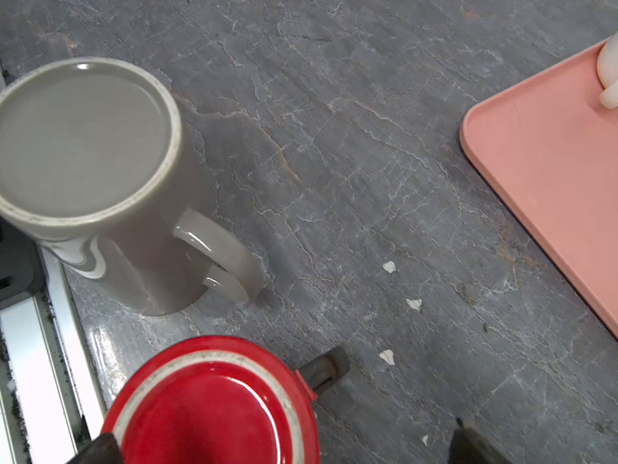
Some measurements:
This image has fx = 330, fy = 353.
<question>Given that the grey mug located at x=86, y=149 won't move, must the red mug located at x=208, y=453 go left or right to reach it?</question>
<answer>Left</answer>
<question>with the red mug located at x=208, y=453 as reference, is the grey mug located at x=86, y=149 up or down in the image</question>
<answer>Up</answer>
